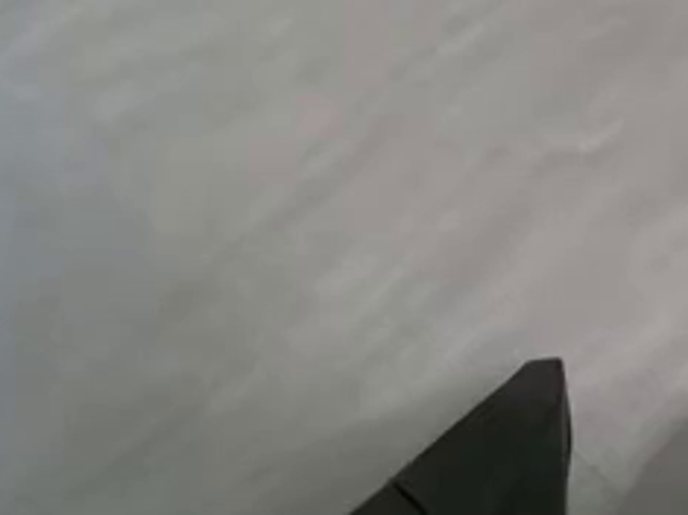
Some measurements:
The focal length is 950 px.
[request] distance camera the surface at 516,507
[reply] 2.9 inches
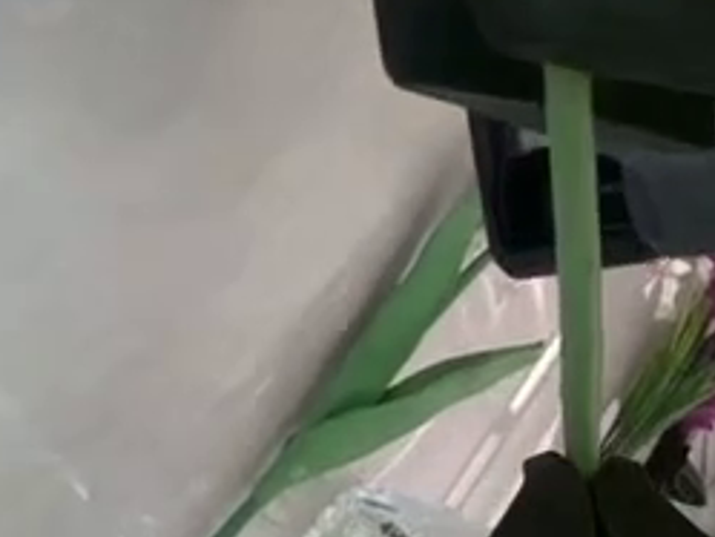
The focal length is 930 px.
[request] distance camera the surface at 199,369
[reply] 9.0 inches
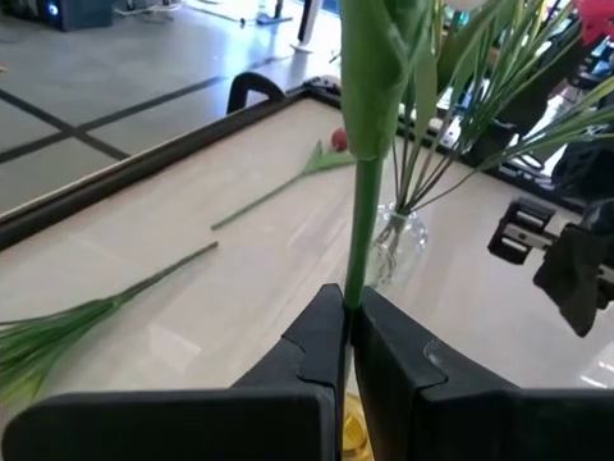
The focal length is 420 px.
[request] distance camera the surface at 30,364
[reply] 10.9 inches
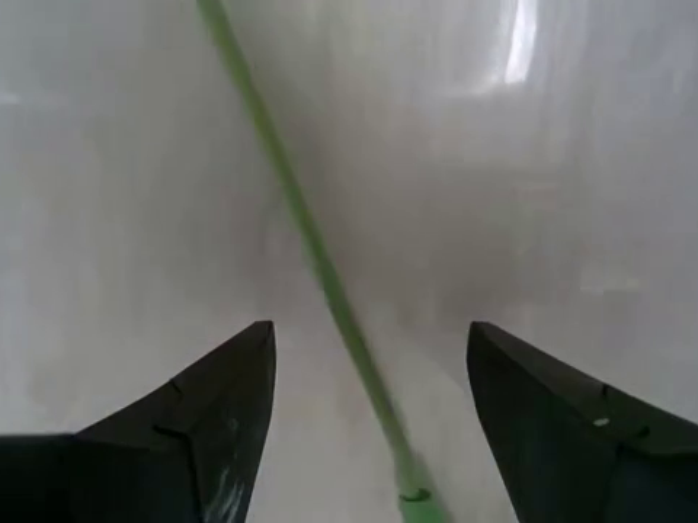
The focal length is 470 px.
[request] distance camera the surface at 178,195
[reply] 4.0 inches
